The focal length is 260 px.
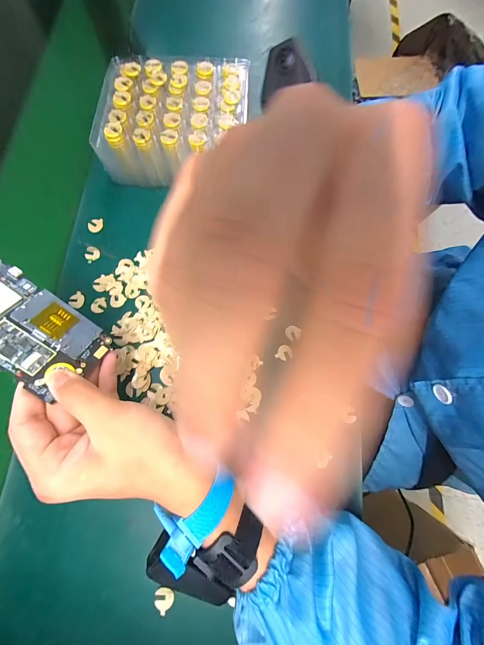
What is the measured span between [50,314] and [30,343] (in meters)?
0.026

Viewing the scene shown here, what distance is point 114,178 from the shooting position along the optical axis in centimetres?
32.6

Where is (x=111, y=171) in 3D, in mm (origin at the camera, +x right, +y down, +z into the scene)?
(-161, -186, 317)

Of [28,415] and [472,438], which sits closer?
[28,415]

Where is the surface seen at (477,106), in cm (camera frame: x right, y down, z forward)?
(18.9, -17.3, 20.7)

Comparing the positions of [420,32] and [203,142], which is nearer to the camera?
[203,142]

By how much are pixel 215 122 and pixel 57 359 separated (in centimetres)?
29.7

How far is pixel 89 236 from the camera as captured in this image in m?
0.324

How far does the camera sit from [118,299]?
0.998ft

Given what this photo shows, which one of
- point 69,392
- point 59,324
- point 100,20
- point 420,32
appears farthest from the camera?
point 420,32

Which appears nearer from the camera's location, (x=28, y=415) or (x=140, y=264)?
(x=28, y=415)

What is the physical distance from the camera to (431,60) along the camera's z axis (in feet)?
1.780

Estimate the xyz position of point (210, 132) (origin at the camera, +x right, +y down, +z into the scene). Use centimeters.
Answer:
(-3.5, -21.4, 29.1)

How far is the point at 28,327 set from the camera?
0.203 meters

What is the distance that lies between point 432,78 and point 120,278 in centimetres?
75.8

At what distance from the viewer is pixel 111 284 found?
0.307 m

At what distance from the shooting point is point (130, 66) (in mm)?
311

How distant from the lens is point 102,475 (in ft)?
0.555

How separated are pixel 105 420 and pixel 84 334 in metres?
0.084

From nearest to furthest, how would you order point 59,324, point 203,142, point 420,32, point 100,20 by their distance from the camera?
point 59,324 < point 203,142 < point 100,20 < point 420,32

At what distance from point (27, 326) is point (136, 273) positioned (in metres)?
0.132

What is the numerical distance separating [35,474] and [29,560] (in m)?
0.155

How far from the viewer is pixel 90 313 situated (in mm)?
300
